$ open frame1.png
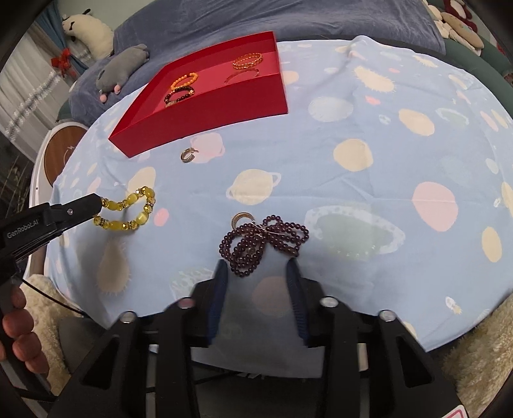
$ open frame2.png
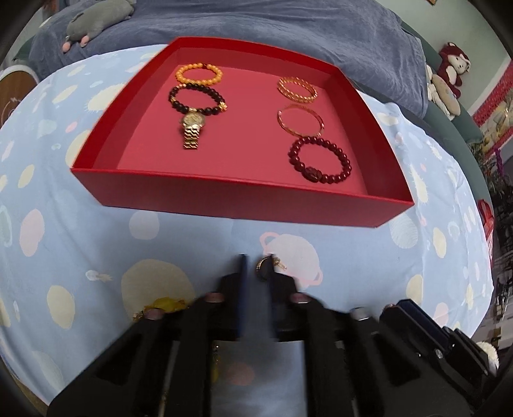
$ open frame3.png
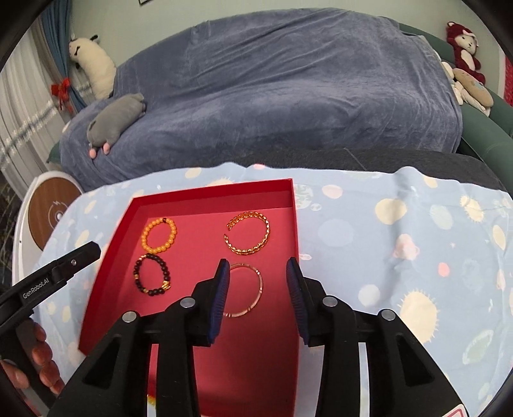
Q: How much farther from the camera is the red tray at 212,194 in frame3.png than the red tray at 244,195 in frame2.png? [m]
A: 0.142 meters
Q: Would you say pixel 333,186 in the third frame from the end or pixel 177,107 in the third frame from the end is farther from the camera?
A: Pixel 177,107 in the third frame from the end
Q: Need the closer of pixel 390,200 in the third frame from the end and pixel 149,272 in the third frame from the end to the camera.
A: Pixel 390,200 in the third frame from the end
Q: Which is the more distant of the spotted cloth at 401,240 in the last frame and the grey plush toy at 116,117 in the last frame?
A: The grey plush toy
